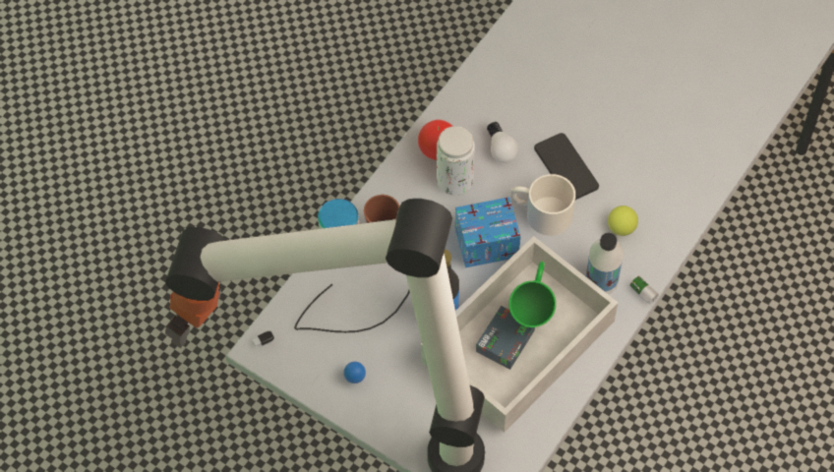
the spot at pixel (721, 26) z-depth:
356cm
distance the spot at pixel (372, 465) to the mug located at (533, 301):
98cm
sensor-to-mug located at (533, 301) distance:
319cm
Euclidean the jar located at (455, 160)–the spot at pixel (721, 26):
68cm
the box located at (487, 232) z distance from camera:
324cm
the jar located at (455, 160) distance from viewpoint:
326cm
